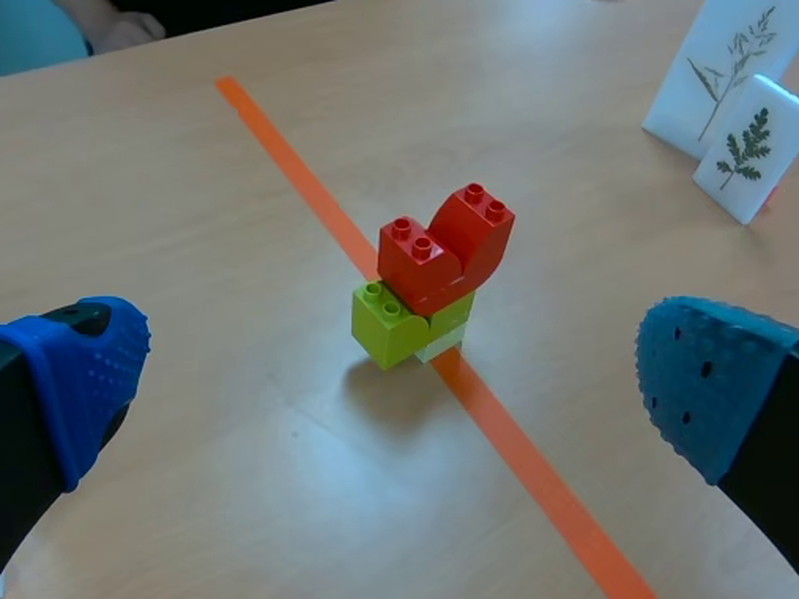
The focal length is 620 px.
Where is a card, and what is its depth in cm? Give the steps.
Pixel: (768, 130)
Endpoints: (716, 200), (789, 92)
Apparent size = sqrt((789 - 716)**2 + (200 - 92)**2) = 130 px
Physical size ~ 9.1 cm
Distance = focal length * physical size / apparent size = 620 * 9.1 / 130 = 43.4 cm
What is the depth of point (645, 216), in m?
0.465
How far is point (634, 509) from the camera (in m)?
0.318
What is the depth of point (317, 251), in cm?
43.1
